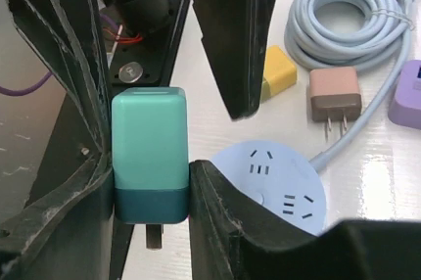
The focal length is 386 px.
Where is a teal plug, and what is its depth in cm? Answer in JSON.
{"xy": [150, 147], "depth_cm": 12.8}
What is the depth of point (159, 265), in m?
0.34
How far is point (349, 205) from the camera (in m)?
0.31
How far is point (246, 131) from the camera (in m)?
0.37
